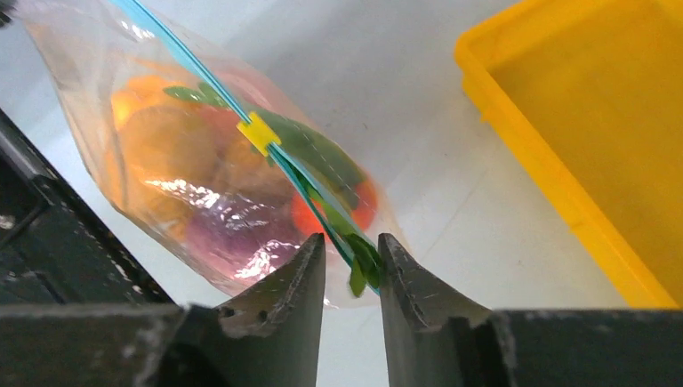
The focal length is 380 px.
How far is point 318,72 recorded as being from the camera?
404mm

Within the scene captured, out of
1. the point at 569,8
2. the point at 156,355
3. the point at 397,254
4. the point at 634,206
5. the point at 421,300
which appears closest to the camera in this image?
the point at 156,355

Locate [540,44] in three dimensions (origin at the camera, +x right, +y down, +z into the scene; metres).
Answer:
(0.202, -0.152, 0.381)

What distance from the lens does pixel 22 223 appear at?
38.5 centimetres

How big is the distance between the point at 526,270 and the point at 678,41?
11.00 inches

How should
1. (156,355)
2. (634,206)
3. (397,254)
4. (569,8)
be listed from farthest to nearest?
(569,8) → (634,206) → (397,254) → (156,355)

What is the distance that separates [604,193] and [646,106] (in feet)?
0.328

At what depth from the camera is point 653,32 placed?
1.212ft

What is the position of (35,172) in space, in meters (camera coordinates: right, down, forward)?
(-0.322, -0.022, 0.408)

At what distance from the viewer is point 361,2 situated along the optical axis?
16.73 inches

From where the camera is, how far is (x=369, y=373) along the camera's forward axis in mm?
314

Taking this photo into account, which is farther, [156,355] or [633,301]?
[633,301]

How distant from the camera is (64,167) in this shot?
0.408 metres

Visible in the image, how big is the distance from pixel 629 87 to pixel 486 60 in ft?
0.459

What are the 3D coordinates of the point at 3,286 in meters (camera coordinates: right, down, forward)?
(-0.322, 0.089, 0.369)

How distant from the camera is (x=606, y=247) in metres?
0.277

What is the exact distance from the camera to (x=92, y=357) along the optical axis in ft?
0.107

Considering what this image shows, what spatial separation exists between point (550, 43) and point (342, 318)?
0.339m

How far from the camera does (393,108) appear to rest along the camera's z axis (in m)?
0.383

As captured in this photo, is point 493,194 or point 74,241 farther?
point 74,241

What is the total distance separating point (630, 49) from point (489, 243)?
245 mm

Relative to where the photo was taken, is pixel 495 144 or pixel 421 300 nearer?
pixel 421 300

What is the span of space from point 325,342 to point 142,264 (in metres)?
0.190
